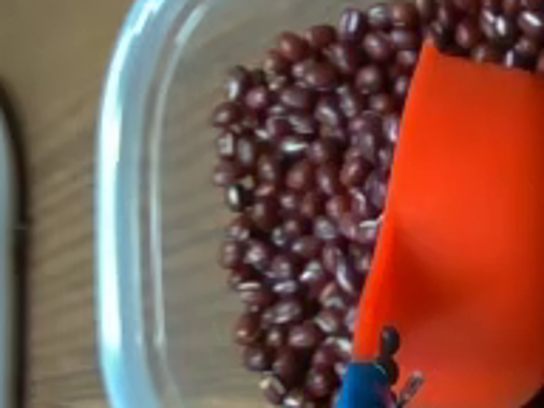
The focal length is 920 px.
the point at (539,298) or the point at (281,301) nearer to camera Should be the point at (539,298).
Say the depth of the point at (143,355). Maybe 19.6cm.
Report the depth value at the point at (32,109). About 40.8cm.
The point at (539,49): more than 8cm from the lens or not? yes
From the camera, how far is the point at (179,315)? The camera is 20.2cm from the point at (179,315).
